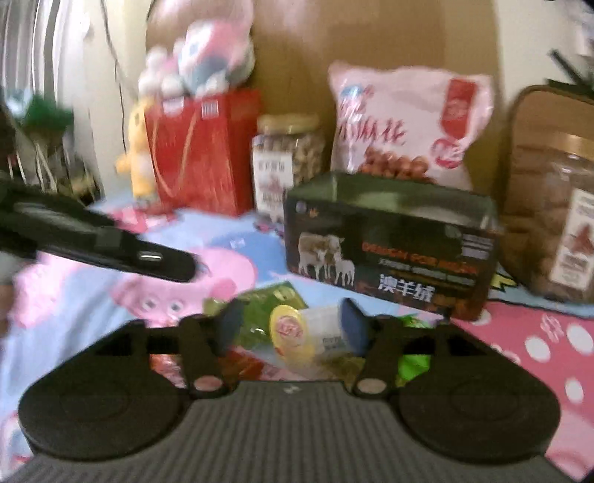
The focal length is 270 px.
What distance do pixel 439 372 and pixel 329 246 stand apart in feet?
0.628

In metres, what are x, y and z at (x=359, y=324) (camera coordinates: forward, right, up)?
(0.099, 0.027, -0.033)

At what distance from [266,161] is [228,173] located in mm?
71

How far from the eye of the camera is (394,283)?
221 millimetres

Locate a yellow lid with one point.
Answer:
(293,331)

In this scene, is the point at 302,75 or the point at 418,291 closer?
the point at 418,291

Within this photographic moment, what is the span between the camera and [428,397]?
47mm

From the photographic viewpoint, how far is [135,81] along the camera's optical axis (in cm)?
60.5

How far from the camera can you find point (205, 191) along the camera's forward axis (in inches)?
17.03

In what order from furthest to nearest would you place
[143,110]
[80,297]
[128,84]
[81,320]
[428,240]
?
[128,84], [143,110], [80,297], [81,320], [428,240]

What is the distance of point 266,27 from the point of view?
0.384m

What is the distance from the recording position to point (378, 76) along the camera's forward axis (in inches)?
12.54

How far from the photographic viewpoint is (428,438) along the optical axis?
36 mm

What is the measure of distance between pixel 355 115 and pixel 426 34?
173 millimetres

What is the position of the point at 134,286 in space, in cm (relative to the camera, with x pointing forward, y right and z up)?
(26.8, -17.0, -5.3)

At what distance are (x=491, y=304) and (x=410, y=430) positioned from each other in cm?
23.6

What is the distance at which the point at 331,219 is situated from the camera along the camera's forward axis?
23.3cm

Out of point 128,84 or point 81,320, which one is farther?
point 128,84
